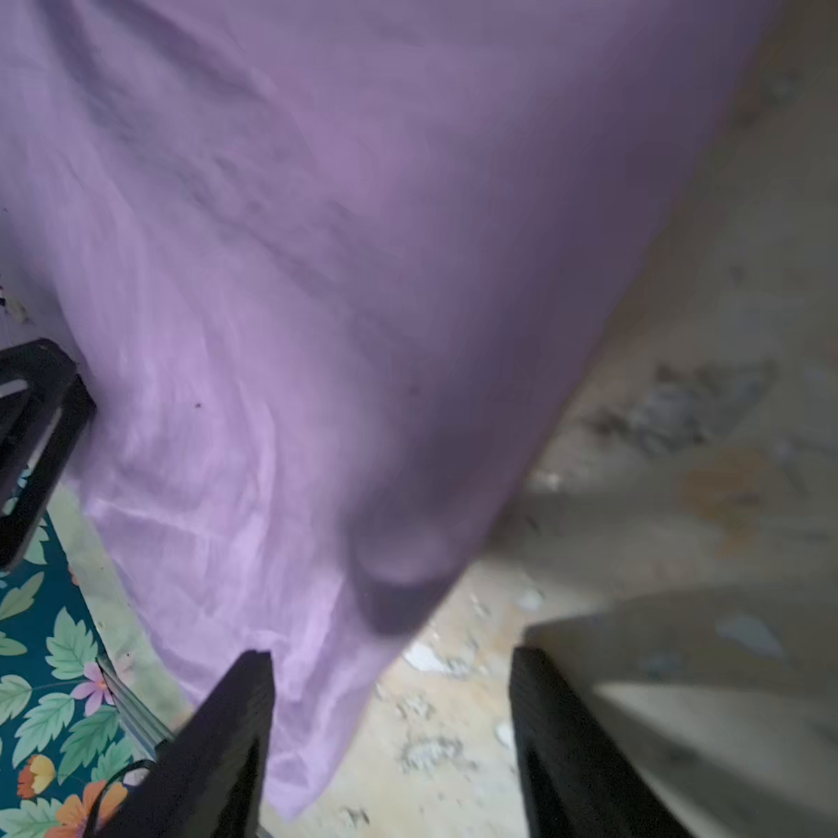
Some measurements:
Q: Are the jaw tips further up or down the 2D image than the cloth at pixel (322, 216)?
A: down
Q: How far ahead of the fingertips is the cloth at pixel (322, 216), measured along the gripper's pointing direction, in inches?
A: 0.8 in
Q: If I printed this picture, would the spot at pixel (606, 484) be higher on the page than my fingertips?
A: yes
